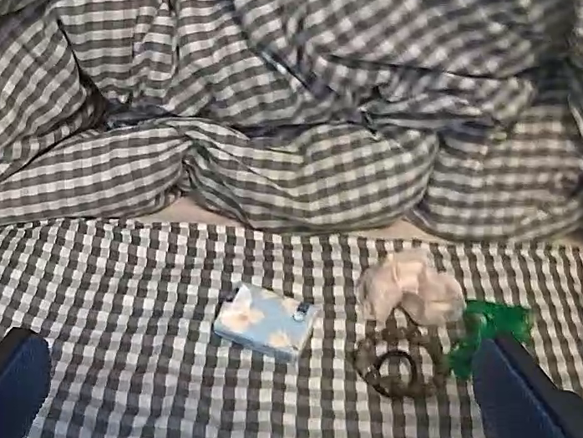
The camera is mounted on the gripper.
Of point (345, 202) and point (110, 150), point (345, 202) is lower.
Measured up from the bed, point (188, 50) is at 16.9 cm.
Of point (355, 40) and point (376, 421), point (376, 421) is lower.
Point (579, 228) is 2.4 cm above the bed.
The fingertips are 23.9 cm off the bed.
